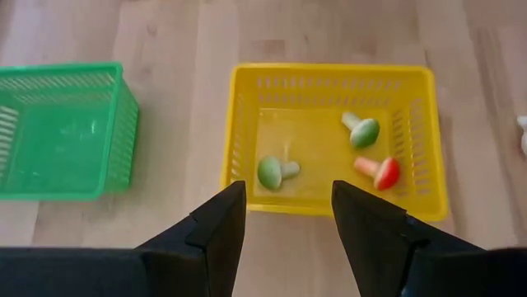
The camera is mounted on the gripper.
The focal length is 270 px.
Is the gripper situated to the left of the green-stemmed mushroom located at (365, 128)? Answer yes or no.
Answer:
yes
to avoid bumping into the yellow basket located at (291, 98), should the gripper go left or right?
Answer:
left
